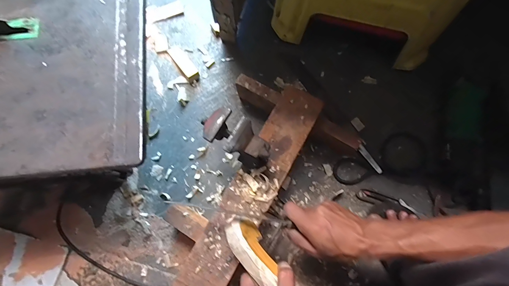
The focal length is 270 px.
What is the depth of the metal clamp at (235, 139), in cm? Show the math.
Edge pixels: (203, 121), (265, 169)
Actual span ≈ 13.3 cm
Span in pixels = √((265 − 203)² + (169 − 121)²) = 78 px
Depth = focal length × actual span ÷ span in pixels = 270 × 13.3 ÷ 78 = 46.0 cm
